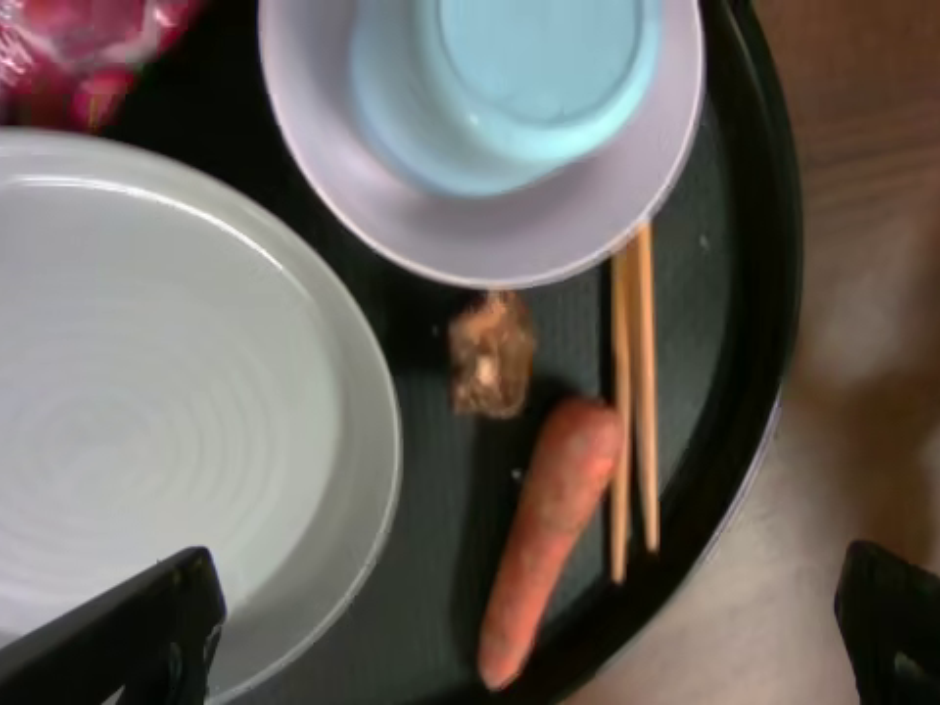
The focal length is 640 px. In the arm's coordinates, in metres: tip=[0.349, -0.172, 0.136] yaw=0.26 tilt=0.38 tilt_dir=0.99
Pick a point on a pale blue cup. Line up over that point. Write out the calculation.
Pale blue cup: at (500, 87)
Going straight down, the gripper lands at: (418, 367)
Offset right in the picture: about 0.009 m
Offset up in the picture: about 0.080 m
Picture right, in the arm's axes = (cos(yaw), sin(yaw)) = (cos(0.26), sin(0.26)) = (0.966, 0.257)
Picture up, in the arm's axes = (-sin(yaw), cos(yaw)) = (-0.257, 0.966)
Move = offset right * picture right + offset up * picture up = 0.009 * (0.966, 0.257) + 0.080 * (-0.257, 0.966) = (-0.012, 0.080) m
Goal = tip + move = (0.349, -0.172) + (-0.012, 0.080) = (0.337, -0.092) m
Distance to move = sqrt((-0.012)^2 + 0.080^2) = 0.081 m
Lined up to begin with (within 0.02 m)? 0.081 >= 0.02, so no
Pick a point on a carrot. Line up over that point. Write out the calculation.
Carrot: at (578, 443)
Going straight down, the gripper lands at: (418, 367)
Offset right in the picture: about 0.052 m
Offset up in the picture: about -0.024 m
Picture right, in the arm's axes = (cos(yaw), sin(yaw)) = (cos(0.26), sin(0.26)) = (0.966, 0.257)
Picture up, in the arm's axes = (-sin(yaw), cos(yaw)) = (-0.257, 0.966)
Move = offset right * picture right + offset up * picture up = 0.052 * (0.966, 0.257) + (-0.024) * (-0.257, 0.966) = (0.056, -0.010) m
Goal = tip + move = (0.349, -0.172) + (0.056, -0.010) = (0.405, -0.182) m
Distance to move = sqrt(0.056^2 + (-0.010)^2) = 0.057 m
Lined up to begin with (within 0.02 m)? 0.057 >= 0.02, so no
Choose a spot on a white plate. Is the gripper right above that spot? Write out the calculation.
White plate: at (151, 408)
Going straight down, the gripper lands at: (418, 367)
Offset right in the picture: about -0.086 m
Offset up in the picture: about -0.007 m
Picture right, in the arm's axes = (cos(yaw), sin(yaw)) = (cos(0.26), sin(0.26)) = (0.966, 0.257)
Picture up, in the arm's axes = (-sin(yaw), cos(yaw)) = (-0.257, 0.966)
Move = offset right * picture right + offset up * picture up = -0.086 * (0.966, 0.257) + (-0.007) * (-0.257, 0.966) = (-0.081, -0.029) m
Goal = tip + move = (0.349, -0.172) + (-0.081, -0.029) = (0.268, -0.201) m
Distance to move = sqrt((-0.081)^2 + (-0.029)^2) = 0.086 m
Lined up (within 0.02 m)? 0.086 >= 0.02, so no
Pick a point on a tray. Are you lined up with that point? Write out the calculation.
Tray: at (390, 657)
Going straight down, the gripper lands at: (418, 367)
Offset right in the picture: about -0.014 m
Offset up in the picture: about -0.118 m
Picture right, in the arm's axes = (cos(yaw), sin(yaw)) = (cos(0.26), sin(0.26)) = (0.966, 0.257)
Picture up, in the arm's axes = (-sin(yaw), cos(yaw)) = (-0.257, 0.966)
Move = offset right * picture right + offset up * picture up = -0.014 * (0.966, 0.257) + (-0.118) * (-0.257, 0.966) = (0.017, -0.118) m
Goal = tip + move = (0.349, -0.172) + (0.017, -0.118) = (0.366, -0.290) m
Distance to move = sqrt(0.017^2 + (-0.118)^2) = 0.119 m
Lined up (within 0.02 m)? 0.119 >= 0.02, so no
